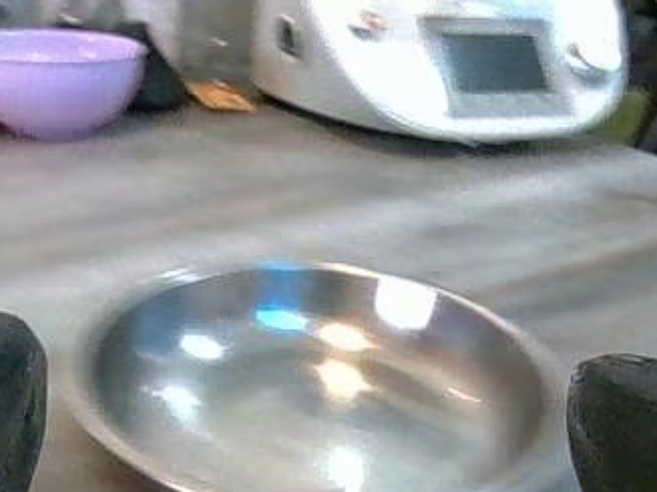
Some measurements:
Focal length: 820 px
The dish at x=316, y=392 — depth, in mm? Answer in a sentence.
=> From the viewpoint of this photo, the dish at x=316, y=392 is 296 mm away.
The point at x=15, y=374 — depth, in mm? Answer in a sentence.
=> From the viewpoint of this photo, the point at x=15, y=374 is 86 mm away.
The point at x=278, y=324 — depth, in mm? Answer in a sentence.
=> From the viewpoint of this photo, the point at x=278, y=324 is 316 mm away.
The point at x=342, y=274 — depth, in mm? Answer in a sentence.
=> From the viewpoint of this photo, the point at x=342, y=274 is 327 mm away.
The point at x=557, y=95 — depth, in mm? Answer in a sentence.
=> From the viewpoint of this photo, the point at x=557, y=95 is 688 mm away.
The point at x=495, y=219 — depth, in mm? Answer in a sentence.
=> From the viewpoint of this photo, the point at x=495, y=219 is 522 mm away.
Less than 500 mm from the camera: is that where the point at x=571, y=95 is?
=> no
